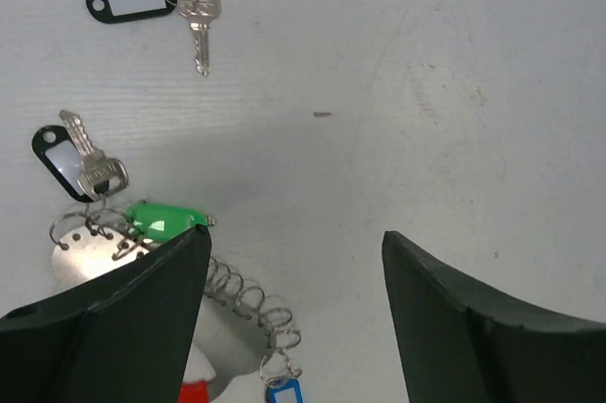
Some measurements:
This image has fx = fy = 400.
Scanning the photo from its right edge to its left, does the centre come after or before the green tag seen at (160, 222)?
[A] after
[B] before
[B]

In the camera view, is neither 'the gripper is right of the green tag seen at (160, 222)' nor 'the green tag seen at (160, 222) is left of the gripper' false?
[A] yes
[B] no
[A]

